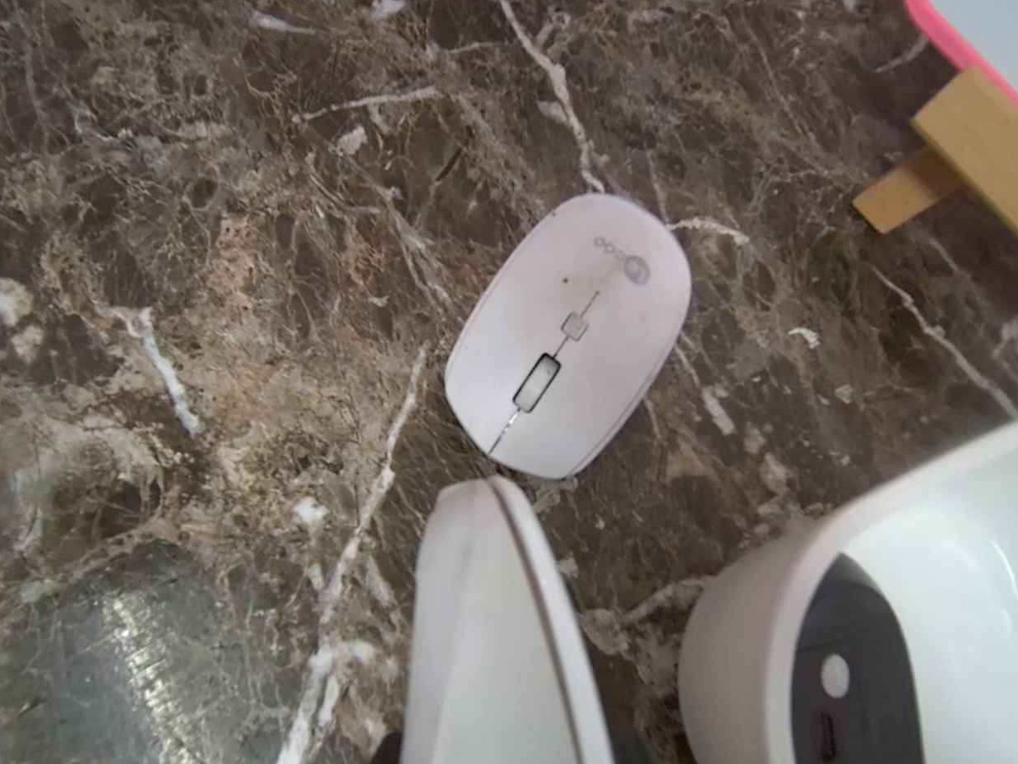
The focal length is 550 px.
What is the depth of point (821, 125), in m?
0.246
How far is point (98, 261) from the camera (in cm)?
17.5
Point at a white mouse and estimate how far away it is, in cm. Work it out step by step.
Location: (576, 319)
Endpoints: (489, 455), (650, 214)
Span in the image = sqrt((650 - 489)**2 + (455 - 214)**2) = 290 px
Actual span ~ 9.2 cm
Distance = focal length * actual span / span in the image = 550 * 9.2 / 290 = 17.4 cm
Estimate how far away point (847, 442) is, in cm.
21.2
